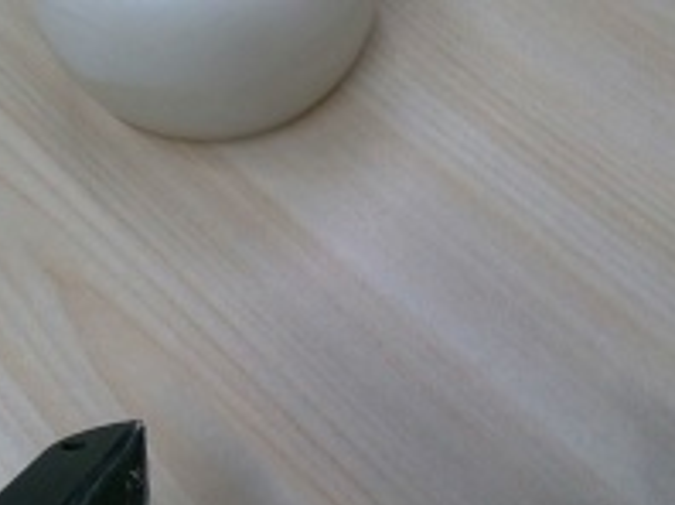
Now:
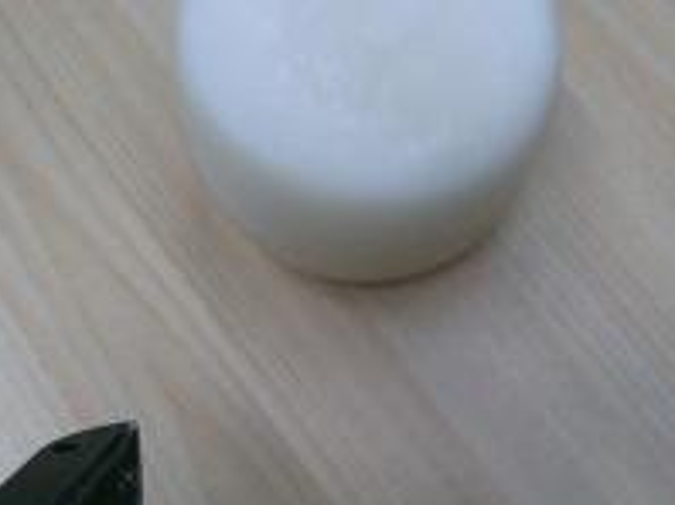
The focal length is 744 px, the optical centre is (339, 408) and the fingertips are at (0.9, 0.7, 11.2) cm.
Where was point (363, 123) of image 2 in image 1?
out of view
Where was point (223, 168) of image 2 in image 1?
[60, 22]
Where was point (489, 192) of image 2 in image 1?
out of view
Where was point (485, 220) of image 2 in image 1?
[337, 56]
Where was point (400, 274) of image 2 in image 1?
[266, 124]
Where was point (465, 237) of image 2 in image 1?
[321, 77]
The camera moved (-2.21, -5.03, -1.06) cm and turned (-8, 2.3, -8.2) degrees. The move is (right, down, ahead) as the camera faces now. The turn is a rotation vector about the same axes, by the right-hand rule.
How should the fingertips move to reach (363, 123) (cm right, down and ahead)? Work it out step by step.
Match in image 1: out of view, so can't triangulate
Estimated depth ~ 11.3 cm
Right of the camera = (x - centre x) * depth / focal length = (363 - 339) * 11.3 / 744 = 0.4 cm
Down from the camera = (y - centre y) * depth / focal length = (123 - 408) * 11.3 / 744 = -4.3 cm
From the fingertips = (right, down, depth) - fingertips = (0.4, -4.3, 11.3) - (0.9, 0.7, 11.2) = (-0.5, -5.0, 0.1) cm
Between the fingers? no
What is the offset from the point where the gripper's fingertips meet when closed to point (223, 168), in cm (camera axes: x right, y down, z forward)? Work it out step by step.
Match in image 1: (60, 22)
Lens distortion: small
With the camera's turn undone = (60, 22) rotated by (8, -2.3, 8.2) degrees = (70, -172)
Parallax in y = -172 - 168 = -340 px
Pixels from centre = -172 - 408 = -580 px
Depth = (focal length * move down - pixels from centre * move ahead) / parallax = (744 * (-5.03) - (-580) * (-1.06)) / (-340) = (-3742.32 - 614.8) / (-340) = -4357.12 / (-340) = 12.8 cm
Right of the camera = (x - centre x) * depth / focal length = (223 - 339) * 12.8 / 744 = -2.0 cm
Down from the camera = (y - centre y) * depth / focal length = (168 - 408) * 12.8 / 744 = -4.1 cm
From the fingertips = (right, down, depth) - fingertips = (-2.0, -4.1, 12.8) - (0.9, 0.7, 11.2) = (-2.9, -4.8, 1.6) cm
Between the fingers? no
